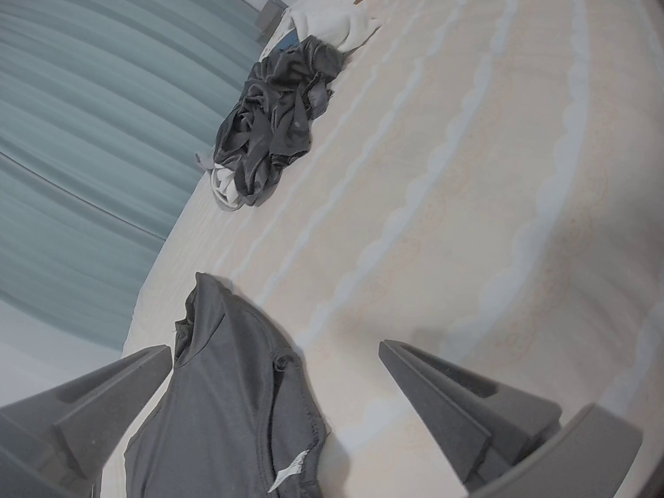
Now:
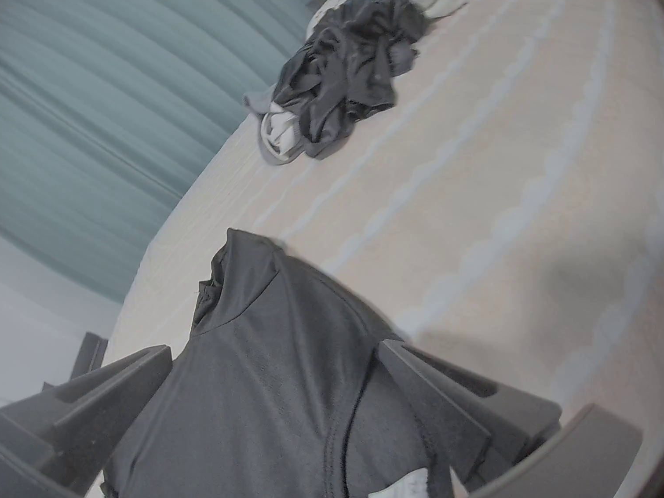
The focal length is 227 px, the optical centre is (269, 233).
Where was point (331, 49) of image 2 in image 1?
[257, 104]
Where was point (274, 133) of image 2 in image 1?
[222, 185]
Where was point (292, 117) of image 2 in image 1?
[231, 172]
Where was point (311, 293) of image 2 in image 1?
[244, 323]
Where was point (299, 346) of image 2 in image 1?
[237, 365]
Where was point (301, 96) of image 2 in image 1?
[235, 153]
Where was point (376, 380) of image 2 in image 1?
[285, 386]
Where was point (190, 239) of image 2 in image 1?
[172, 283]
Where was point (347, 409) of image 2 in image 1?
[266, 409]
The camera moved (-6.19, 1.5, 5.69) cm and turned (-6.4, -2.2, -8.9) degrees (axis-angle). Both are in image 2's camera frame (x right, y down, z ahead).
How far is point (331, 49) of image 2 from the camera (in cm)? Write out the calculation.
In image 1: (257, 104)
Lens distortion: too large to triangulate
Depth by eye ≈ 27.0 cm
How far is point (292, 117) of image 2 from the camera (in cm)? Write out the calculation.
In image 1: (231, 172)
Lens distortion: too large to triangulate
Depth by eye ≈ 30.0 cm
